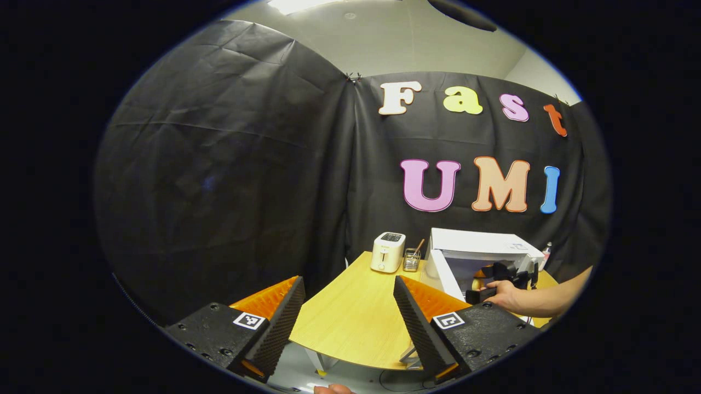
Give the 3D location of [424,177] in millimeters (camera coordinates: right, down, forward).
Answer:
(377, -137, 814)

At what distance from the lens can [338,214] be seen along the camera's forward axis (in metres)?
0.917

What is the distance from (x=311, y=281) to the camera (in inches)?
31.25

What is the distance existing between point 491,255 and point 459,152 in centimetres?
59.4

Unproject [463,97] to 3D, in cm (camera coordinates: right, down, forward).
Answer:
(65.2, -67.1, 67.0)

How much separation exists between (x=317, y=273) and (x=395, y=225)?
50.4 centimetres

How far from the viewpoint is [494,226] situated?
0.646 metres

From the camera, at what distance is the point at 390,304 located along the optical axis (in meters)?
0.469

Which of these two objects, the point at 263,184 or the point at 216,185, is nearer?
the point at 216,185

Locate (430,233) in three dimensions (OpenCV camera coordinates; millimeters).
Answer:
(409, 189, 808)

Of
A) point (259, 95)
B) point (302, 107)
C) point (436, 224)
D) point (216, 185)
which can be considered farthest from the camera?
point (436, 224)

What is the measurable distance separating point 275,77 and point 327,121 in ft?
1.221

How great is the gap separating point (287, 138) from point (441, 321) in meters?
0.706

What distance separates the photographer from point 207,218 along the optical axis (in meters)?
0.374

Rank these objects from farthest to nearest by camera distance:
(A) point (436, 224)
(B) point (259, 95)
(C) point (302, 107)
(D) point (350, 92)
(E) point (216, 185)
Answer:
(D) point (350, 92), (A) point (436, 224), (C) point (302, 107), (B) point (259, 95), (E) point (216, 185)

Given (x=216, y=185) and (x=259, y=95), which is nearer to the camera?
(x=216, y=185)

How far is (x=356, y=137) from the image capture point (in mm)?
962

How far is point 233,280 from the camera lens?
1.393ft

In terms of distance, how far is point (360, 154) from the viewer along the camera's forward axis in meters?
0.952

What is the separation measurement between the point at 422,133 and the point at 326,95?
55.4cm

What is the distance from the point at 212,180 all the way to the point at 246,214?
0.549 ft

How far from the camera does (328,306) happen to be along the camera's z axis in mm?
453

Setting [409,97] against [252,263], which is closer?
[252,263]
